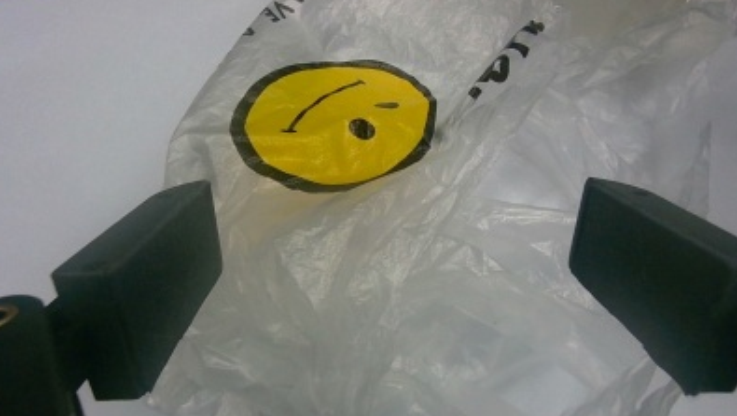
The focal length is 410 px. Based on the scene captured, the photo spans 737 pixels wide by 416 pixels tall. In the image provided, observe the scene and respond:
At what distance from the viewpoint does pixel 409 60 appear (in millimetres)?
236

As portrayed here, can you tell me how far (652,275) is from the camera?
0.246ft

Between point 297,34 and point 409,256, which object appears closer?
point 409,256

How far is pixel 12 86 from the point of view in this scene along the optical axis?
24.3 cm

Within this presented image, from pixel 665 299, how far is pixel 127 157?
25.0 centimetres

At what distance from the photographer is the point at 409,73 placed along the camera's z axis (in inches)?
9.16

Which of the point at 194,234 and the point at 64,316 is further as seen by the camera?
the point at 194,234

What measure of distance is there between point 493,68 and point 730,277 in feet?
0.549

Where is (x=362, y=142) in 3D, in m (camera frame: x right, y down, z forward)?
(-0.002, -0.029, 0.178)

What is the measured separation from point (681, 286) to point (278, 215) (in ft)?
0.394

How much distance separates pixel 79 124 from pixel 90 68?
51 millimetres

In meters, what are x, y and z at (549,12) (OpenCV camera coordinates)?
(0.106, -0.115, 0.236)

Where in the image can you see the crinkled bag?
(422,295)

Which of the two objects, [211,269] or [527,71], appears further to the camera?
[527,71]

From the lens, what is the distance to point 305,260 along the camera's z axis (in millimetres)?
132

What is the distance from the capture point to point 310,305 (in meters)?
0.129

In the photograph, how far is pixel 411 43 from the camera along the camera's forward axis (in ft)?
0.788

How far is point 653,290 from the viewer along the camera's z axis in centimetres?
7.5
